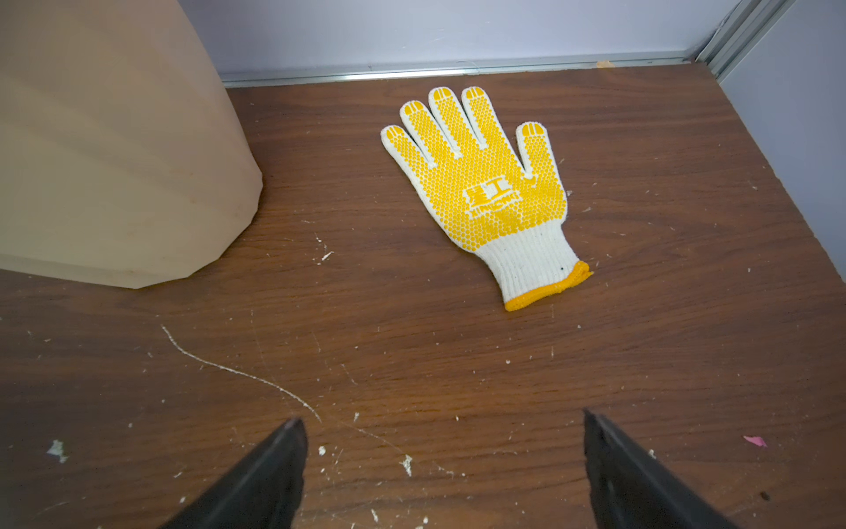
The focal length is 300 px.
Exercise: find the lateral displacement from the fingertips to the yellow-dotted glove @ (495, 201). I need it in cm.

Best guess: 5.0cm to the right.

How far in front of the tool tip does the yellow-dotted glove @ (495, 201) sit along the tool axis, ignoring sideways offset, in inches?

7.7in more.

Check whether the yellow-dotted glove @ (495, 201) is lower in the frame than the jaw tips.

No.

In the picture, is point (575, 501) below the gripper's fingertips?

Yes.

